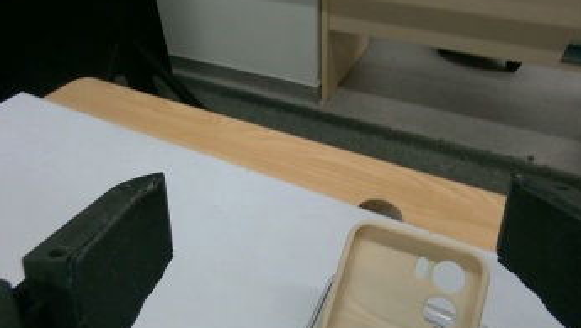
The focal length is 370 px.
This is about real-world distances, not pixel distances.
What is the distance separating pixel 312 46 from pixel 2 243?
1.288m

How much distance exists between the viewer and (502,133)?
142.1 cm

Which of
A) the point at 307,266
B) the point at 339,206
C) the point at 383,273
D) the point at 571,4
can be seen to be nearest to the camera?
the point at 383,273

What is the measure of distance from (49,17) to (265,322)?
1.434m

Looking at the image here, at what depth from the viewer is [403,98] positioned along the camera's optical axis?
163.9cm

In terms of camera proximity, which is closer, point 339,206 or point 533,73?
point 339,206

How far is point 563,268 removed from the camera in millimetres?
73

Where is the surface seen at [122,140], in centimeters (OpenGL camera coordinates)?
(-20.9, 2.9, -45.9)

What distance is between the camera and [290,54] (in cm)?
153.7

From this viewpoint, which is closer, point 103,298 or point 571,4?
point 103,298

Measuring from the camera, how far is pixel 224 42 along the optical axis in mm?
1670

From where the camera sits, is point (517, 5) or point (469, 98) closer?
point (517, 5)

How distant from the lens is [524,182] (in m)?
0.083

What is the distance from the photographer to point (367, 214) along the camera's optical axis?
34.9 centimetres

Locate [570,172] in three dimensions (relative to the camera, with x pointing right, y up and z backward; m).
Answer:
(0.986, -0.030, -1.253)

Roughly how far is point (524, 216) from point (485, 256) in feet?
0.862

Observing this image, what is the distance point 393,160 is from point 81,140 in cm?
109.6

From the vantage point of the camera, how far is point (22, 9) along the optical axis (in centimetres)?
121.2

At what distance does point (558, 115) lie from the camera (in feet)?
4.887

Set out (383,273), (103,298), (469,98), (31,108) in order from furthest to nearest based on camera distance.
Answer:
(469,98) → (31,108) → (383,273) → (103,298)

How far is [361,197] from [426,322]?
197 mm

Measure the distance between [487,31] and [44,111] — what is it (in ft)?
3.964

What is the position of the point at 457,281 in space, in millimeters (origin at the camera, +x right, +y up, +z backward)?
(100, -70, -215)
